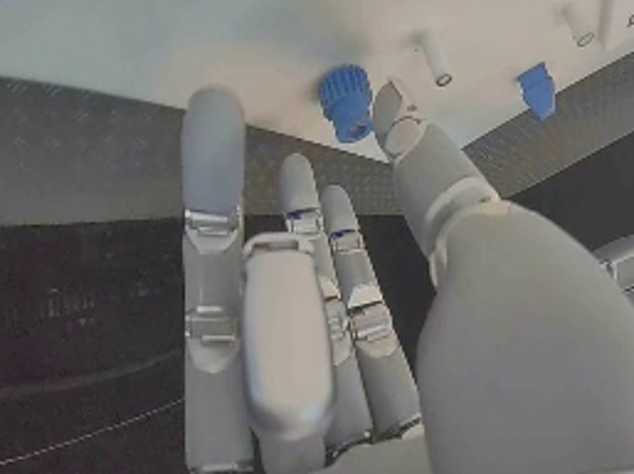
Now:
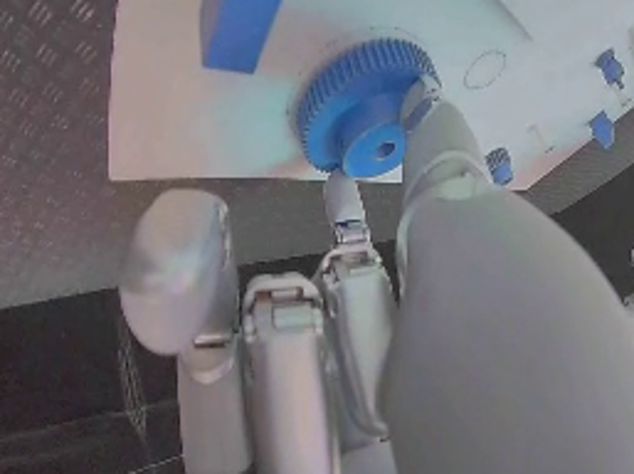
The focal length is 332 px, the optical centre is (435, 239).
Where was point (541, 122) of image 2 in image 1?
[443, 31]
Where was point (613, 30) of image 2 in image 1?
out of view
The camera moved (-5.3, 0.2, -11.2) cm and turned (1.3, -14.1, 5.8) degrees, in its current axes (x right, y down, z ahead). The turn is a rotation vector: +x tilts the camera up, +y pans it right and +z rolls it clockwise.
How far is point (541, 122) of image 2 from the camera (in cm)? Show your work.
Match in image 1: (443, 31)
Lens distortion: too large to triangulate
Estimated depth ≈ 24.3 cm
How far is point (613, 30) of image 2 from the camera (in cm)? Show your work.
Match in image 1: out of view, so can't triangulate
Estimated depth ≈ 16.8 cm
